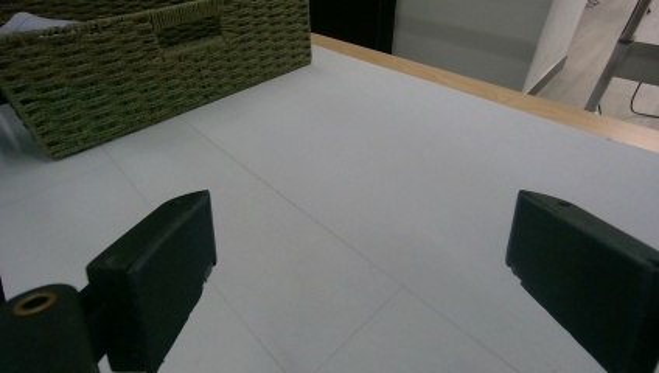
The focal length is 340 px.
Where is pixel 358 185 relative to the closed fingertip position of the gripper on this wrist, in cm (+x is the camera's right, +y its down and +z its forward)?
(1.8, -0.6, 20.0)

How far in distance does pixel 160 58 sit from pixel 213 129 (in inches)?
3.88

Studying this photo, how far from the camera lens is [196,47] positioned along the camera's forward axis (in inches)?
15.95

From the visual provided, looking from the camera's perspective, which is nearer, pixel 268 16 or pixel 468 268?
pixel 468 268

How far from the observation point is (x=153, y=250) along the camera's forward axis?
0.066 m

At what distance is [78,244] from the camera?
0.267m

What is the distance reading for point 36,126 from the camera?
33.2 centimetres

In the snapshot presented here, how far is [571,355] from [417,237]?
0.115 m

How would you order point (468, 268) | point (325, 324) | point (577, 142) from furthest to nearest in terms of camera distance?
1. point (577, 142)
2. point (468, 268)
3. point (325, 324)

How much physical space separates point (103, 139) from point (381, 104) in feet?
1.076

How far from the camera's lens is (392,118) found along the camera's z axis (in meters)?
0.404

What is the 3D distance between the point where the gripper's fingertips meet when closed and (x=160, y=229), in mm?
60

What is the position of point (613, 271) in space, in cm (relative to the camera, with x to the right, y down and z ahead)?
(5.6, 1.7, 6.6)

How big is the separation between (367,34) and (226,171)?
139.0cm

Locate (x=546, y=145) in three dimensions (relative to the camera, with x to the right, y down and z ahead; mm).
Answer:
(228, -42, 352)

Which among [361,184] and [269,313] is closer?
[269,313]

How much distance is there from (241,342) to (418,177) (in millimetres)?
206

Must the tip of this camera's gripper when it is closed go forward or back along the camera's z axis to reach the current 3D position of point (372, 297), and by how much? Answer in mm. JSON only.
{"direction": "forward", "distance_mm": 113}

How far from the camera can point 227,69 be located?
17.54 inches

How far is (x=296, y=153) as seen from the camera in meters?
0.356

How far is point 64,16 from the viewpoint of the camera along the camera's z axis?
50.3 centimetres

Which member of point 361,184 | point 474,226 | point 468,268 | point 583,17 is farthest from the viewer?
point 583,17

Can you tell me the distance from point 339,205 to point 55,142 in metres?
0.303

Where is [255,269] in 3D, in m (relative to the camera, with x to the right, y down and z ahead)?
(-0.053, 0.061, 0.245)

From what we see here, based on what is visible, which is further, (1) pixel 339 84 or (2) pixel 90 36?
(1) pixel 339 84

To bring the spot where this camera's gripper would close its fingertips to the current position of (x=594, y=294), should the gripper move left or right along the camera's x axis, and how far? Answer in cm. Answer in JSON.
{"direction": "right", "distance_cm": 4.7}

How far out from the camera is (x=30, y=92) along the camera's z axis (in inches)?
12.49
